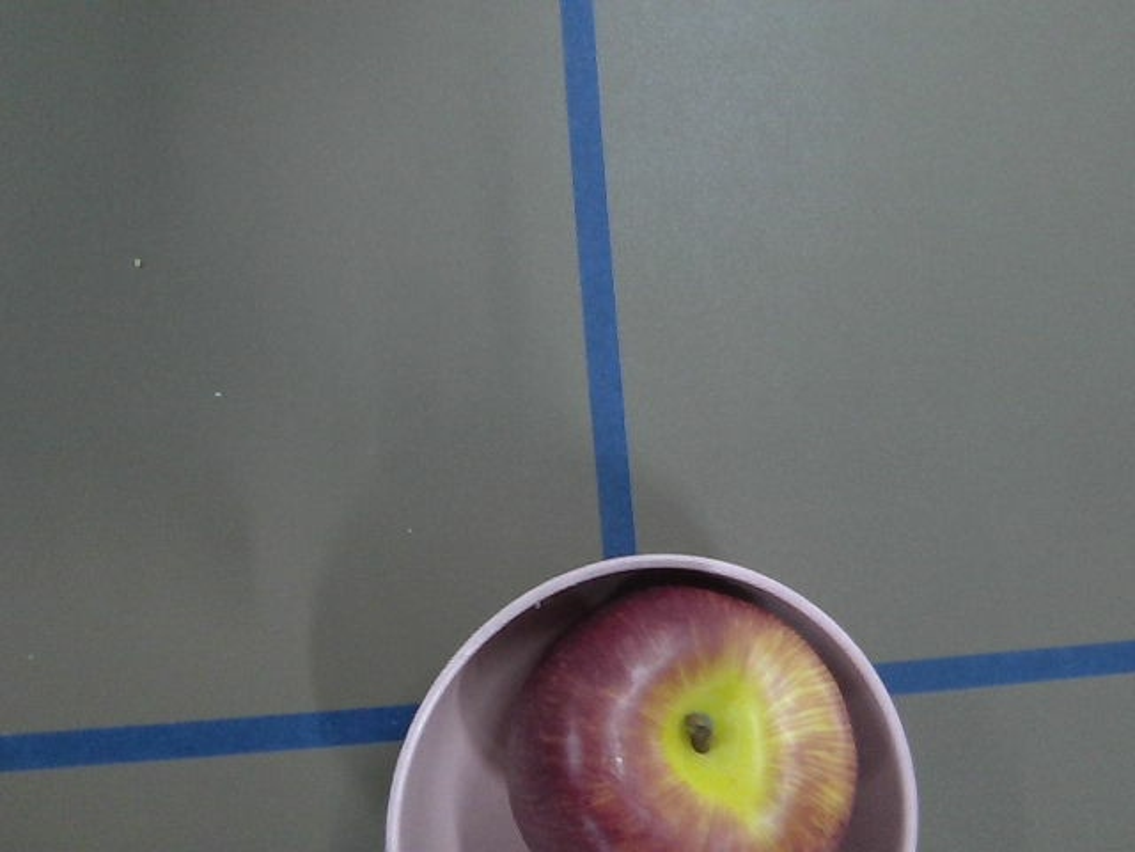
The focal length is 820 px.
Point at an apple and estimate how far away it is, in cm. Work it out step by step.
Location: (680, 723)
Opposite edges: (508, 717), (848, 717)
Apparent span = 848 - 508 = 340 px
True span ≈ 8.4 cm
Distance from the camera = focal length × true span / apparent span = 820 × 8.4 / 340 = 20.3 cm
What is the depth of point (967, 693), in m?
0.249
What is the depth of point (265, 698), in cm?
23.0
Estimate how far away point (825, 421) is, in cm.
25.1
